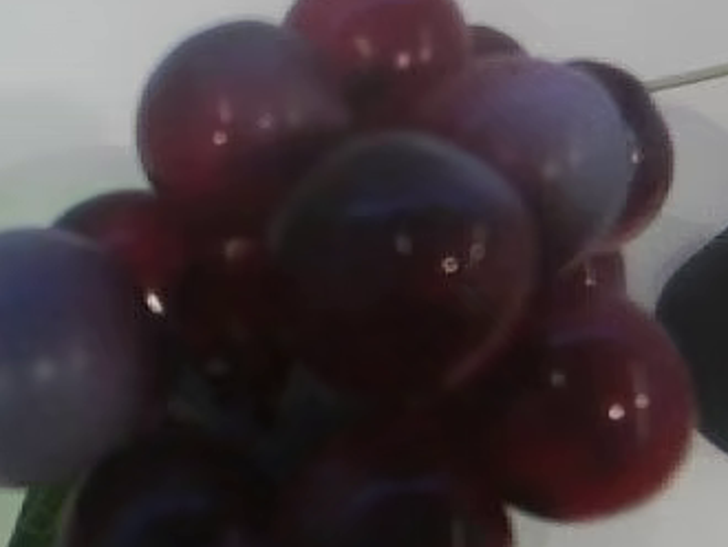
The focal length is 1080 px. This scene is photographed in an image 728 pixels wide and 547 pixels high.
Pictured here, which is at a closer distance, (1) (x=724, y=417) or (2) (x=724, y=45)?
(1) (x=724, y=417)

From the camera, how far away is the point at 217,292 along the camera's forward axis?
0.082 m

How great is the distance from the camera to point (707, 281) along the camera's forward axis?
340 mm

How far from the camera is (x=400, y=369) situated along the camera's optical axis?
0.075m

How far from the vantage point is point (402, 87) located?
91mm

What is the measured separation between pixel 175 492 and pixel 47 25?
12.92 inches

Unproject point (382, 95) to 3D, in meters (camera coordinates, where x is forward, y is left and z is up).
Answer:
(0.091, -0.002, 0.015)

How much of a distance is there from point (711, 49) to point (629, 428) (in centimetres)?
37.1

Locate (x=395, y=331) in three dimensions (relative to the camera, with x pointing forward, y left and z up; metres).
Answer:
(0.074, -0.002, -0.004)

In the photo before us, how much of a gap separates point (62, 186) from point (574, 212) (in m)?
0.246

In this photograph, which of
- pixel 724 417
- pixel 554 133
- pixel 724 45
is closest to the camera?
pixel 554 133

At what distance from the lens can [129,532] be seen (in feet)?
0.265

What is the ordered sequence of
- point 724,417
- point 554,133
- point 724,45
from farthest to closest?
point 724,45
point 724,417
point 554,133

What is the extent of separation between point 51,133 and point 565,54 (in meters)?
0.190

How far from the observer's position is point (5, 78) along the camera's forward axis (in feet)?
1.197

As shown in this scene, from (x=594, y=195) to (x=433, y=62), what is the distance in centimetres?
1.7

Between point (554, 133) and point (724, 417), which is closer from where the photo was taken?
point (554, 133)

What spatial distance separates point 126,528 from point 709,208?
1.125ft

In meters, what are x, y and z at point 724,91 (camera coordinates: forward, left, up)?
(0.414, -0.131, 0.067)

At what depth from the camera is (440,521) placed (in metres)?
0.079

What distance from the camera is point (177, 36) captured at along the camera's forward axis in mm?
384

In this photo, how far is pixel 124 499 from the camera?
8.2 cm
